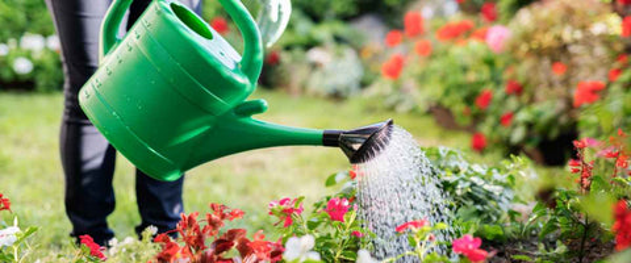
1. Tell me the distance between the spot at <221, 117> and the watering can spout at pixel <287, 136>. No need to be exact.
About 0.1 m apart.
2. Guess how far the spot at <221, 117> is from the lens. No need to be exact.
Roughly 1.4 m.
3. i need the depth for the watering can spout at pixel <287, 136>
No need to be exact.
Approximately 1.4 m.
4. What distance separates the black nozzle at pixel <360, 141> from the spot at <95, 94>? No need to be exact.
Straight line: 0.4 m.
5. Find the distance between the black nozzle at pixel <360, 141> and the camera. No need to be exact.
1.4 m, roughly.
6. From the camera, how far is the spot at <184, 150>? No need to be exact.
Around 1.4 m.
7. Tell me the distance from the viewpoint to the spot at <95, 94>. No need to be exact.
1.4 m, roughly.
